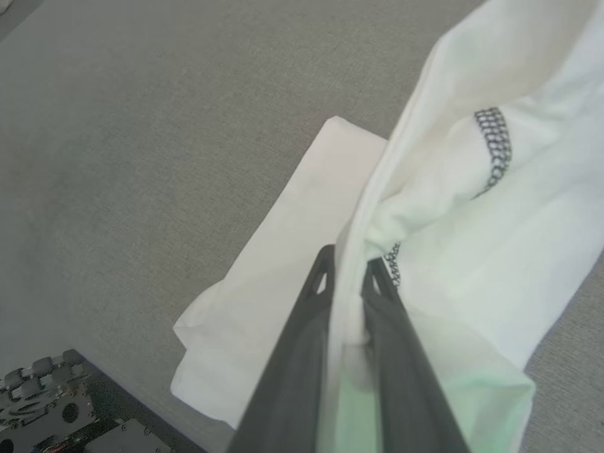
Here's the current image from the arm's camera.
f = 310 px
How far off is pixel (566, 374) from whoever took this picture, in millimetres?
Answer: About 171 millimetres
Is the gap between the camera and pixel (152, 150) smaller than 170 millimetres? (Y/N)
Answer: N
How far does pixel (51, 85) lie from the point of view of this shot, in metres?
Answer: About 0.330 metres
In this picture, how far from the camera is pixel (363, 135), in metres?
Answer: About 0.244 metres
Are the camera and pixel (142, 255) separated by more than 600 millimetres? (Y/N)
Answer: N
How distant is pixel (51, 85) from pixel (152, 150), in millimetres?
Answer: About 159 millimetres
